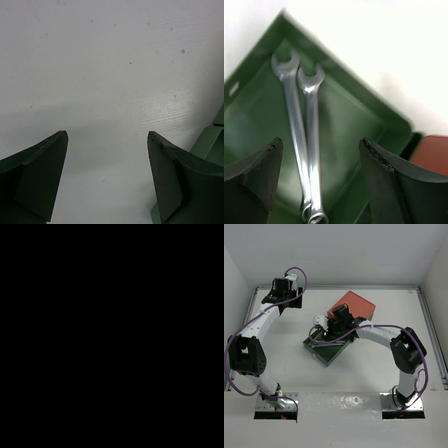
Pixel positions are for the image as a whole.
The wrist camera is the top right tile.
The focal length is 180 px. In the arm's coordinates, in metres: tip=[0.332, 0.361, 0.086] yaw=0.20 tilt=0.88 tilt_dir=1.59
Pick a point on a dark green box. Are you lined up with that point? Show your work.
Dark green box: at (246, 126)
Where the gripper would land if lowered straight down: (305, 132)
Gap right in the picture ≈ -0.074 m
Gap up in the picture ≈ 0.010 m
Picture right, in the arm's axes = (cos(yaw), sin(yaw)) = (cos(0.20), sin(0.20)) = (0.980, 0.199)
Picture up, in the arm's axes = (-sin(yaw), cos(yaw)) = (-0.199, 0.980)
Move = gap right × picture right + gap up × picture up = -0.074 × (0.980, 0.199) + 0.010 × (-0.199, 0.980) = (-0.075, -0.005) m
New position = tip + move = (0.332, 0.361) + (-0.075, -0.005) = (0.257, 0.356) m
Distance to move = √((-0.075)² + (-0.005)²) = 0.075 m
Lined up (within 0.02 m)? 0.075 ≥ 0.02, so no
